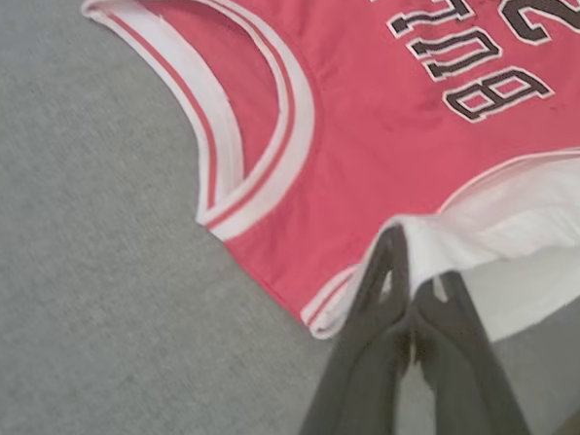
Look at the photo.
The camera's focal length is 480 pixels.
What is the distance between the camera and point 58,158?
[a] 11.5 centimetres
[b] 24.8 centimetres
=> b
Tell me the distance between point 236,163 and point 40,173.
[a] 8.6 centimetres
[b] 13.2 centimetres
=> a
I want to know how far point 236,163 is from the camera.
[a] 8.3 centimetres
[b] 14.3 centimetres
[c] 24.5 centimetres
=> c
